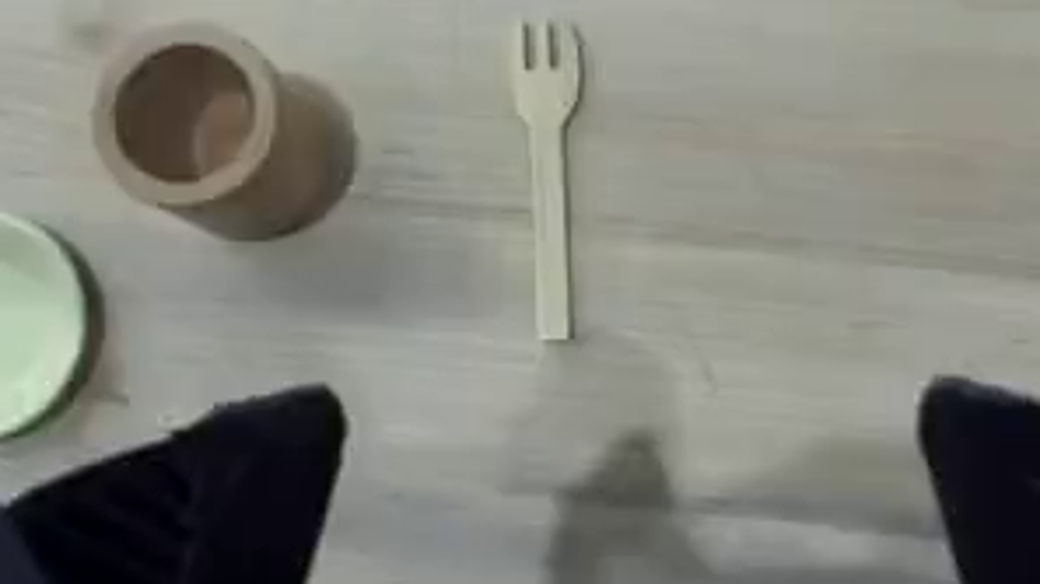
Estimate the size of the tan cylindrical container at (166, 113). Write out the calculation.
Physical size ≈ 8.1 cm
Edge pixels: (107, 77), (339, 193)
Size in pixels = √((339 - 107)² + (193 - 77)²) = 259 px
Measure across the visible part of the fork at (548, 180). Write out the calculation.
Physical size ≈ 11.1 cm
Edge pixels: (548, 22), (548, 340)
Size in pixels = 340 - 22 = 318 px
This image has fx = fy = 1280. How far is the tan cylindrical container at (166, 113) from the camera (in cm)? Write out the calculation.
Depth = focal length × physical size / size in pixels = 1280 × 8.1 / 259 = 40.0 cm
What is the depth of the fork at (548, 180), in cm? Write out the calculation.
Depth = focal length × physical size / size in pixels = 1280 × 11.1 / 318 = 44.7 cm
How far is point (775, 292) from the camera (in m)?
0.43
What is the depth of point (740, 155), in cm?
43.4
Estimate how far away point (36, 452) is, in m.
0.44
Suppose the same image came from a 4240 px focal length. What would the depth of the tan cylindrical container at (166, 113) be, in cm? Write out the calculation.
Depth = focal length × physical size / size in pixels = 4240 × 8.1 / 259 = 132.6 cm
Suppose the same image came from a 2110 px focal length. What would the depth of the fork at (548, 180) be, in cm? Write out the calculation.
Depth = focal length × physical size / size in pixels = 2110 × 11.1 / 318 = 73.7 cm
